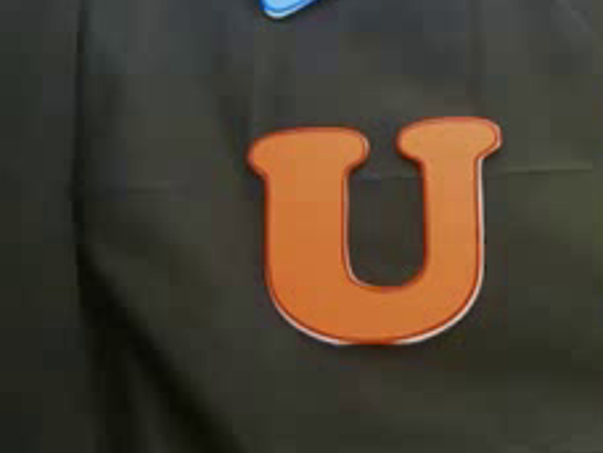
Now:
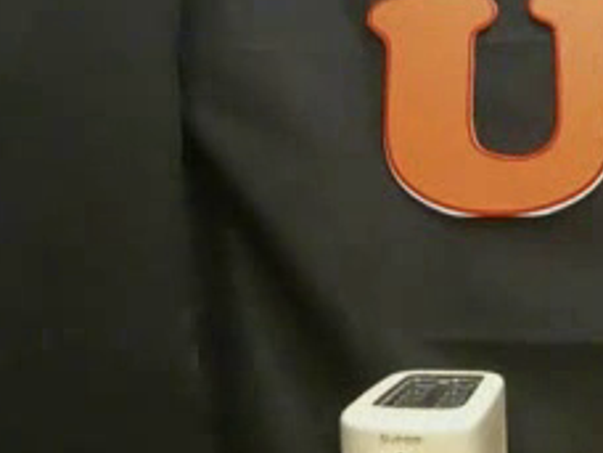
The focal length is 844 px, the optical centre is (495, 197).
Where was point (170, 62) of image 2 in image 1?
[66, 193]
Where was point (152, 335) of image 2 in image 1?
[57, 451]
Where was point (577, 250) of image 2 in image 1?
[448, 372]
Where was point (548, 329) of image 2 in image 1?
[424, 445]
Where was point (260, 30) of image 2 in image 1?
[149, 162]
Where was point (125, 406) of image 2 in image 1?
out of view
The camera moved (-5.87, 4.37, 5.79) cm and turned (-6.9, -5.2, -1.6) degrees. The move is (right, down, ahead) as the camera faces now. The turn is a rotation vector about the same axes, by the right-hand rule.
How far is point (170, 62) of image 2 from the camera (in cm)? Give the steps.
Same point in image 1: (66, 193)
Lens distortion: too large to triangulate
Estimated depth: about 92.1 cm
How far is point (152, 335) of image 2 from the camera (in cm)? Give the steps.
Same point in image 1: (57, 451)
Lens distortion: too large to triangulate
Estimated depth: about 89.0 cm
